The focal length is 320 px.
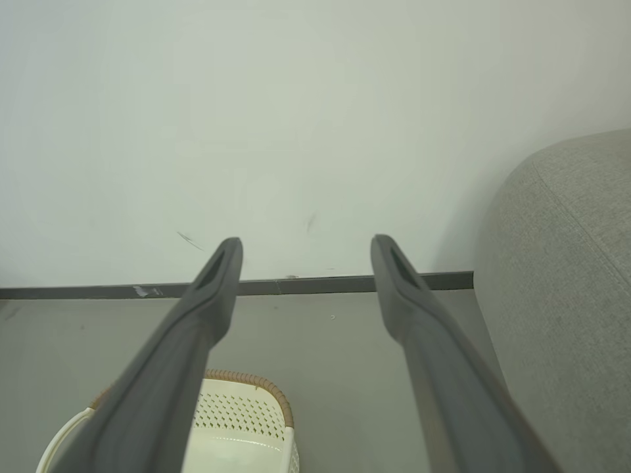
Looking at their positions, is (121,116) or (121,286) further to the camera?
(121,286)

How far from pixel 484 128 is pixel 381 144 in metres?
0.13

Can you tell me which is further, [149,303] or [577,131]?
[149,303]

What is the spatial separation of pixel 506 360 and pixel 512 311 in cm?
6.3

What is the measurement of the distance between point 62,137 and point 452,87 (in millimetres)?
587

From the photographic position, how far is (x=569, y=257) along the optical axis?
0.27 meters

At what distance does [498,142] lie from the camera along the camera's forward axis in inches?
17.06

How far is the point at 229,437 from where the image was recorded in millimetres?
481

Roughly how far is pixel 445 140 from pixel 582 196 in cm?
18.8

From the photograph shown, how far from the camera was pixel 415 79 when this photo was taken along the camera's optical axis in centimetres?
39.2

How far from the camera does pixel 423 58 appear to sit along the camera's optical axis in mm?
376

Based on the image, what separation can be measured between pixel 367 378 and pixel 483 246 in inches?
10.79

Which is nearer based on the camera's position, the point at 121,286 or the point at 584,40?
the point at 584,40

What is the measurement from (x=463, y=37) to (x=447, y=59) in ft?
0.08

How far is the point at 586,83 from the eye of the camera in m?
0.37

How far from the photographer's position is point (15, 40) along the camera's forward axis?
1.305 ft

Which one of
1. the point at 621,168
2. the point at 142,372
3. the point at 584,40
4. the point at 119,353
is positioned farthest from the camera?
the point at 119,353

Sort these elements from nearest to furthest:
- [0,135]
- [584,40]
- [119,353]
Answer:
1. [584,40]
2. [0,135]
3. [119,353]

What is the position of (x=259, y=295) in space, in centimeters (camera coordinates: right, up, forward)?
(-11.9, -13.0, 70.9)

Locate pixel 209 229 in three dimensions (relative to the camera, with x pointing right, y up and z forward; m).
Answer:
(-0.197, 0.013, 0.597)

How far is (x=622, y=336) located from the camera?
0.712 ft

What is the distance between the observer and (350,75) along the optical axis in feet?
1.30

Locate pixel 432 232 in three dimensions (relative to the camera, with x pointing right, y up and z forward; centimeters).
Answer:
(19.3, 0.6, 54.7)
